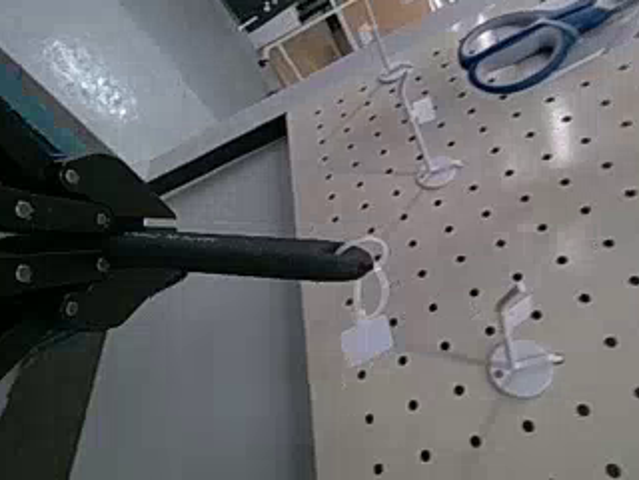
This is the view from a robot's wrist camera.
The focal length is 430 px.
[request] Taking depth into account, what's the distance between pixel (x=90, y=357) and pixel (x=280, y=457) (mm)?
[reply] approximately 264 millimetres
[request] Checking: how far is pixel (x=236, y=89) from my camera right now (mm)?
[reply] approximately 3524 millimetres
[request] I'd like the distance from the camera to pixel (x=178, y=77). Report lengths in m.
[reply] approximately 2.506 metres
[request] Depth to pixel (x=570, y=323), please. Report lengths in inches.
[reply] approximately 9.3 inches
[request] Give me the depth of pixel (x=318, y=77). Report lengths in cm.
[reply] approximately 55.4 centimetres
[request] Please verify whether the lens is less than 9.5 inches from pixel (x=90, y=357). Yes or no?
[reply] no
